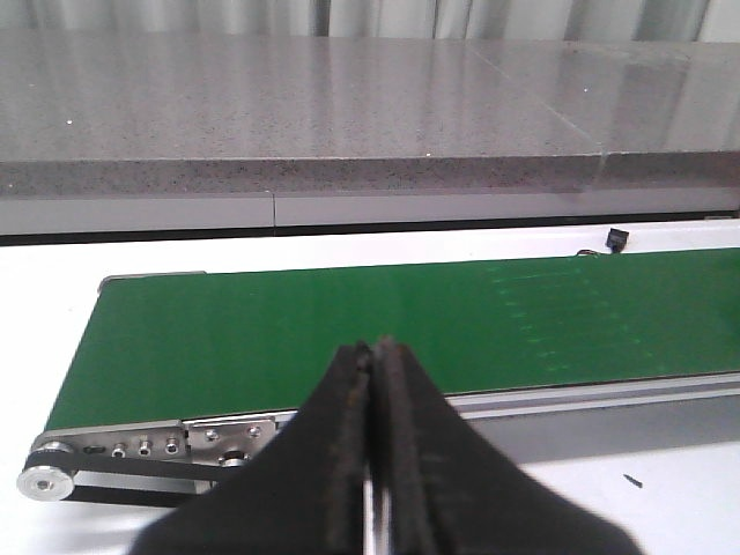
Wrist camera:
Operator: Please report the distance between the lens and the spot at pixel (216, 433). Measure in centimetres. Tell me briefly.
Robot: Maybe 33.3 cm.
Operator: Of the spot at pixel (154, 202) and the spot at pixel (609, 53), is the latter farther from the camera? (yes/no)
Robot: Yes.
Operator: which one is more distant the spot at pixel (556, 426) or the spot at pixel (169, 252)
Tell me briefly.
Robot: The spot at pixel (169, 252) lies farther out.
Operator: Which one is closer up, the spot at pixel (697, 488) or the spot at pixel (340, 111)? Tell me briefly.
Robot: Should be the spot at pixel (697, 488).
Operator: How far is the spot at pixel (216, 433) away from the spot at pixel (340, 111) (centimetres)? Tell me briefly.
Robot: The distance is about 49.8 cm.
